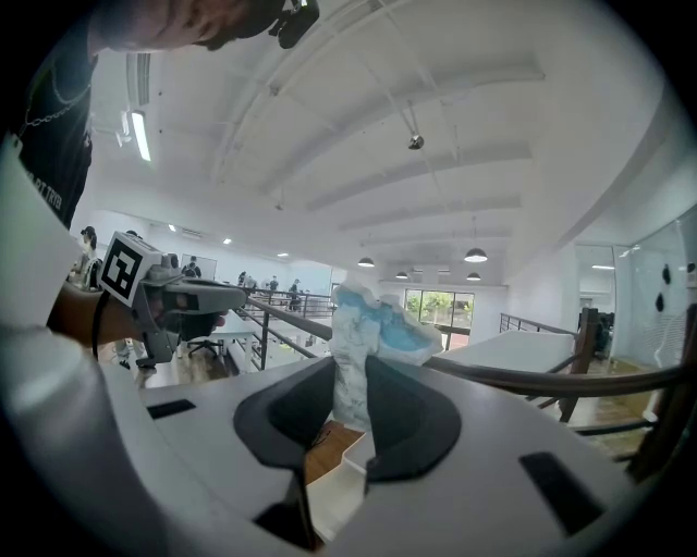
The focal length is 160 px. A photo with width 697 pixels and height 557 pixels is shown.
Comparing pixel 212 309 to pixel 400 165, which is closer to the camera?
pixel 212 309

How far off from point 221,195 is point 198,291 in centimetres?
560.6

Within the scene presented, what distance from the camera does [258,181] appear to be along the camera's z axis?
3.62m

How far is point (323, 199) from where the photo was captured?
4.67 meters

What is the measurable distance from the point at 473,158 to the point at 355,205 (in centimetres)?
328.7

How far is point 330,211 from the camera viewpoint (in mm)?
5275

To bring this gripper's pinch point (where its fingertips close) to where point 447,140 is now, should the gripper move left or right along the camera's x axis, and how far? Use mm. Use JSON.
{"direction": "right", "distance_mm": 1640}

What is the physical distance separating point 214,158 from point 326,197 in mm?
3049

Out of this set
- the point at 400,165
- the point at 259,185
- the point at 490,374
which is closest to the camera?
the point at 490,374

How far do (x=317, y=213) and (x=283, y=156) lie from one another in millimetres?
2663

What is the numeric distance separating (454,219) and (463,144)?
8.384ft

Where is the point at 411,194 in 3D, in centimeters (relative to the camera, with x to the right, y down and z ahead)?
(155.0, -210.5, 379.7)

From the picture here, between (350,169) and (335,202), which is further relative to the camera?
(335,202)

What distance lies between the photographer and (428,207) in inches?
166.05

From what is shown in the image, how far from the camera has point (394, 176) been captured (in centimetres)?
323.9

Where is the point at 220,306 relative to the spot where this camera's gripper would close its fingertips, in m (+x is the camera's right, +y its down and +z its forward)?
(-0.152, -0.017, 0.064)

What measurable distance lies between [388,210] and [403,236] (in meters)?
1.60

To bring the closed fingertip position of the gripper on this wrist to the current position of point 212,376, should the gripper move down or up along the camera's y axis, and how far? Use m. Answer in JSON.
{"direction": "down", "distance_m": 1.236}

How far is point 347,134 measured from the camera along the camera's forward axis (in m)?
2.12

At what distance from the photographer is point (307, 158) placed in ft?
9.01

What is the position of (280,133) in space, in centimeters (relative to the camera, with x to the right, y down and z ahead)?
(-122.9, -253.4, 222.6)

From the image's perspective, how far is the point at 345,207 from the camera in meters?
4.91

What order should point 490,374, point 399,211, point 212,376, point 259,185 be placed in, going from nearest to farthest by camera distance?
point 490,374, point 212,376, point 259,185, point 399,211

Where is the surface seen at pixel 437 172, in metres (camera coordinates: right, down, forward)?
(1.780, -2.138, 2.809)

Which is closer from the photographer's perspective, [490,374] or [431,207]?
[490,374]

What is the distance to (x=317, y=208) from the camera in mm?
4949

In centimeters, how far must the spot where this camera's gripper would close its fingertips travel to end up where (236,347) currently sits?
318.7
